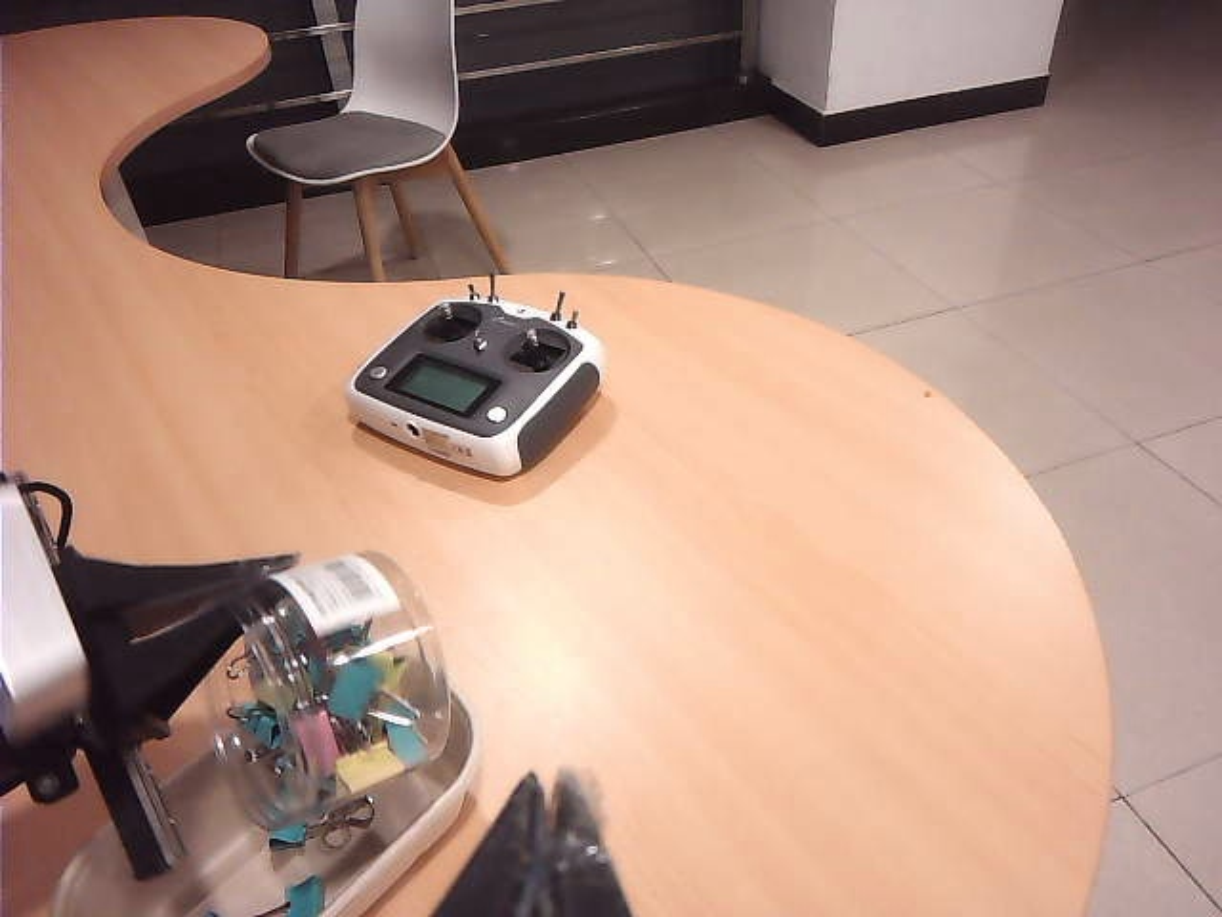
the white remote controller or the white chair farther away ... white chair
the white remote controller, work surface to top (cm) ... 6.0
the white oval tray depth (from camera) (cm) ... 41.3
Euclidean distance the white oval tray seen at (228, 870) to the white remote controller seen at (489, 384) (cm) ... 35.7
